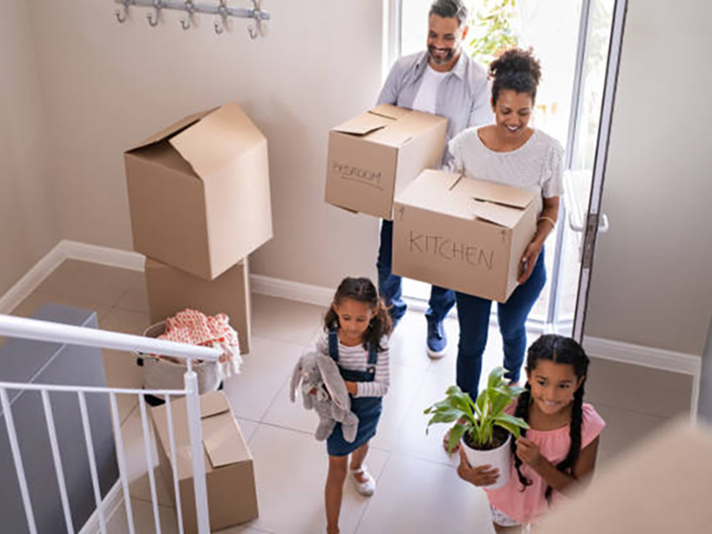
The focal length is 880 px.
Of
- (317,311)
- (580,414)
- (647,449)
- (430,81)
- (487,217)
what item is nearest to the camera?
(647,449)

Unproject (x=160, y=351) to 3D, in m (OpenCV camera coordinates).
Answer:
(-0.42, 0.18, 1.90)

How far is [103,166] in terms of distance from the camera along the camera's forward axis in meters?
3.92

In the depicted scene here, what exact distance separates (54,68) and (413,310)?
72.7 inches

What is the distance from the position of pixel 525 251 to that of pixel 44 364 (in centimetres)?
142

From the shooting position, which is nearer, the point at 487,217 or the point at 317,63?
the point at 487,217

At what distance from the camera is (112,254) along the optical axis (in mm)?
4137

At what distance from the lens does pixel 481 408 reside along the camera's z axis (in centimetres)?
216

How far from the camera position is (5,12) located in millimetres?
3555

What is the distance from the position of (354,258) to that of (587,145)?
1.28 m

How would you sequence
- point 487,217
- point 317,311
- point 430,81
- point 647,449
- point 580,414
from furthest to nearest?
point 317,311
point 430,81
point 487,217
point 580,414
point 647,449

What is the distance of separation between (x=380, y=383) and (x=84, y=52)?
2.08 meters

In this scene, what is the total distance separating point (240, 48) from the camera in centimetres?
346

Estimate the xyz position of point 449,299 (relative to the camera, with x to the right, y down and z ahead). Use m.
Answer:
(0.37, 0.13, 3.49)

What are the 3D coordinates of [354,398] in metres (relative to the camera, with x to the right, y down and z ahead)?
(0.00, 0.37, 2.52)

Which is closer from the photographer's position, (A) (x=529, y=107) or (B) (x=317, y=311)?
(A) (x=529, y=107)

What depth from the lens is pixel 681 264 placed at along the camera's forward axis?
123 inches

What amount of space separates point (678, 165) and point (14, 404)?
2216mm

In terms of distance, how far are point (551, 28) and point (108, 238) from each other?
7.22ft

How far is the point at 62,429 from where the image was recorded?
2555mm

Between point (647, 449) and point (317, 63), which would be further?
point (317, 63)

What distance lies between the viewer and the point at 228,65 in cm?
351

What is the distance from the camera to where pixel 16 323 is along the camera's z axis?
1507 mm
